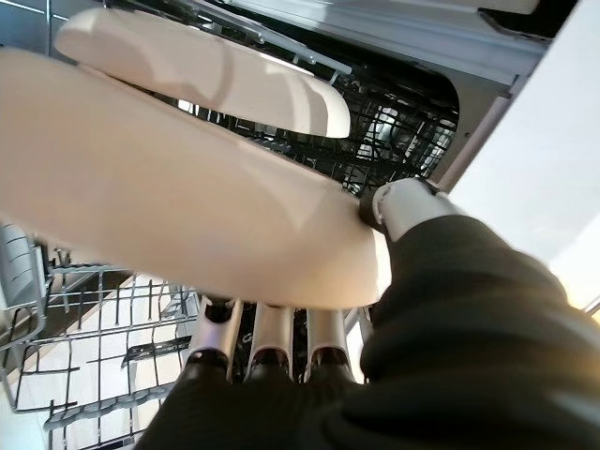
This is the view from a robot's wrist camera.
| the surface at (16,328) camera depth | 31.8 centimeters |
